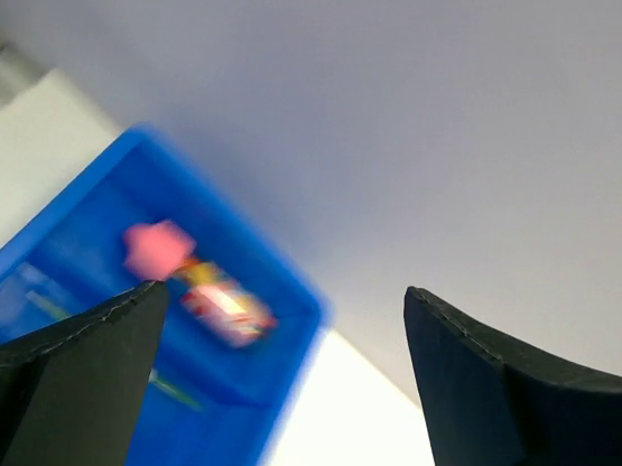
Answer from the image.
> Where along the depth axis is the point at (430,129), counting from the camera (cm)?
24.1
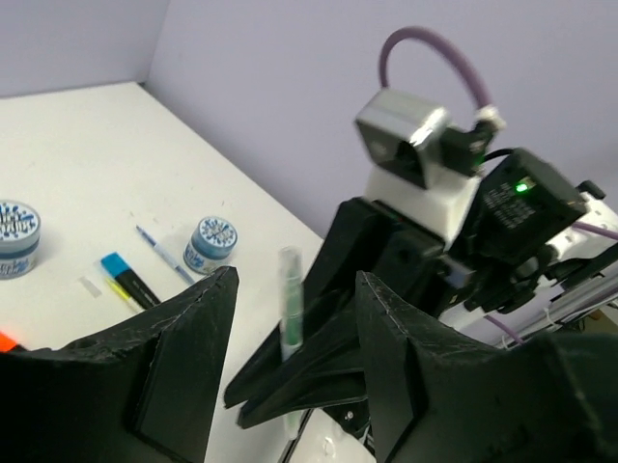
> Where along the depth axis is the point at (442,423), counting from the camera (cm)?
5.8
